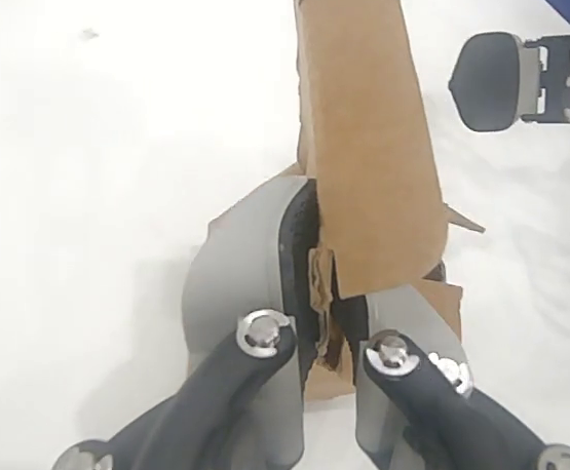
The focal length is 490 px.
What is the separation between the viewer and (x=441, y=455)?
2.97 inches

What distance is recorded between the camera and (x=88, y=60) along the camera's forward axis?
302 millimetres

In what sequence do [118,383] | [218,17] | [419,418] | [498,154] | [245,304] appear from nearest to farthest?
[419,418] < [245,304] < [118,383] < [218,17] < [498,154]

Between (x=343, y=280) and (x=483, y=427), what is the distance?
1.41 inches

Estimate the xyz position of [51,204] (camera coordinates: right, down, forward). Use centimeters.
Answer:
(-11.9, -1.5, 25.8)

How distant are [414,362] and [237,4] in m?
0.341

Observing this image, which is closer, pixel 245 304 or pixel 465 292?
pixel 245 304

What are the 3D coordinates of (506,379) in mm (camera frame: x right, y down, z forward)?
(139, 91, 297)

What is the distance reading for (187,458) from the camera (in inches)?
2.87

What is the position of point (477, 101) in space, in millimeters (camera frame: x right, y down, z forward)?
(118, -82, 292)

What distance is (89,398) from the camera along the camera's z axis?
0.737ft

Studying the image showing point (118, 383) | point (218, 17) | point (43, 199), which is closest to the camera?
point (118, 383)

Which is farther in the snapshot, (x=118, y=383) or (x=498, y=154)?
(x=498, y=154)

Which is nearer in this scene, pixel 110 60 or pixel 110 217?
pixel 110 217

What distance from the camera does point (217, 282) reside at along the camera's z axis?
10.5cm

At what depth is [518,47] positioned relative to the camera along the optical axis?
10.82 inches

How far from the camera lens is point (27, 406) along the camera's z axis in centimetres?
21.6

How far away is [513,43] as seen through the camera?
27.6cm

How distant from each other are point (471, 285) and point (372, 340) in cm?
25.2

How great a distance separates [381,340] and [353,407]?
181 millimetres

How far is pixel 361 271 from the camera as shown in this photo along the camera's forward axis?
9.6 centimetres

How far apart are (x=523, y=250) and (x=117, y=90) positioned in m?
0.298

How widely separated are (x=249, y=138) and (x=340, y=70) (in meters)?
0.214
